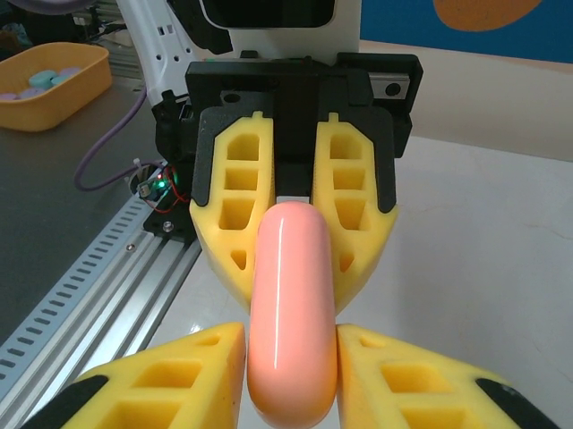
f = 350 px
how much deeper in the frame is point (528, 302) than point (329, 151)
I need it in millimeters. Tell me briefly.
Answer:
Just about 261 mm.
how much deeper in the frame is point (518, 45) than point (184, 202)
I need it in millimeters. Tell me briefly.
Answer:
Just about 88 mm.
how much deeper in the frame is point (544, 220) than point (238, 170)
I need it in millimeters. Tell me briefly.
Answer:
Just about 364 mm.
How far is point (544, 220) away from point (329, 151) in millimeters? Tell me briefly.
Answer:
~495 mm
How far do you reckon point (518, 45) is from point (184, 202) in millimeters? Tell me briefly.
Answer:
approx 567 mm
